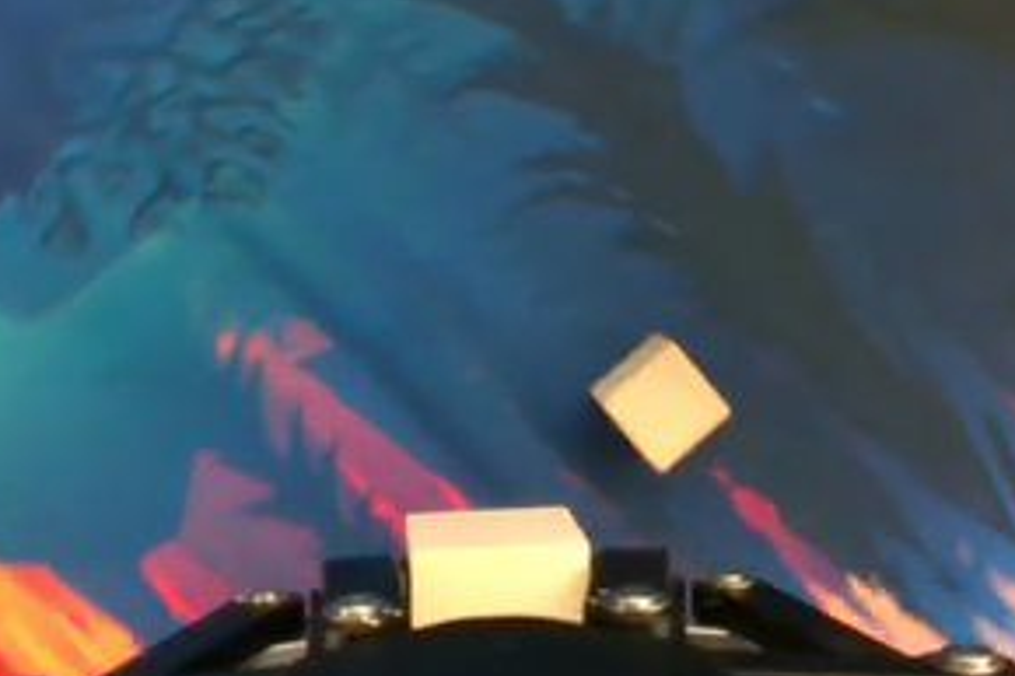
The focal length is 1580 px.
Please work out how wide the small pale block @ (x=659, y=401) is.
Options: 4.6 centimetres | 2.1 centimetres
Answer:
2.1 centimetres
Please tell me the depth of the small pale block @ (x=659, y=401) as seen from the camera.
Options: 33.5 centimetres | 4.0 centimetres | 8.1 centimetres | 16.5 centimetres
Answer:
33.5 centimetres
